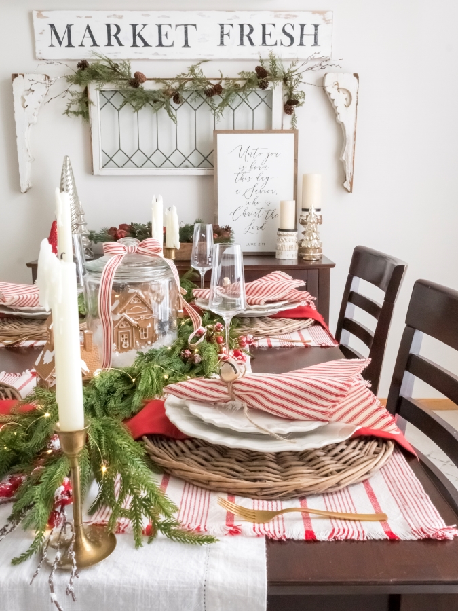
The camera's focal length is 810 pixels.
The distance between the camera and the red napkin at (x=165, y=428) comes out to 1.190 m.
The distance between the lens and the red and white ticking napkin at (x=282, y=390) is 1.174 m.
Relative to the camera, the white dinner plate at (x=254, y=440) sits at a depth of 1.136 m.
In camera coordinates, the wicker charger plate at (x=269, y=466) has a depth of 1.108 m.
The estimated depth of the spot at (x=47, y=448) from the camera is 1.107 m.
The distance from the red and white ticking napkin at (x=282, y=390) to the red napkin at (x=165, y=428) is 0.182 m.
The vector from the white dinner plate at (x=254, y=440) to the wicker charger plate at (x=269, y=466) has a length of 0.046 m.
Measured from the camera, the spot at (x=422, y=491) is 1.079 m away.
